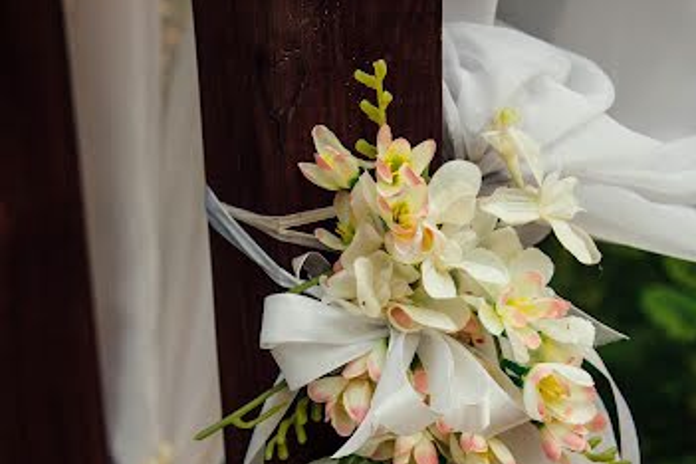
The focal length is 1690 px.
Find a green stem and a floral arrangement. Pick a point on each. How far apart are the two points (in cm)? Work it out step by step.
Green stem: at (242, 413), depth ≈ 94.9 cm
Floral arrangement: at (397, 413), depth ≈ 90.8 cm
Difference in the image plane ≈ 8.7 cm
Depth difference = 94.9 - 90.8 = 4.1 cm
Total distance = sqrt(difference in the image plane^2 + depth difference^2) = sqrt(8.7^2 + 4.1^2) = 9.6 cm
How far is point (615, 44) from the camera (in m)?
1.09
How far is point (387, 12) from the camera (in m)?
0.98
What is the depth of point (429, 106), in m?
1.01
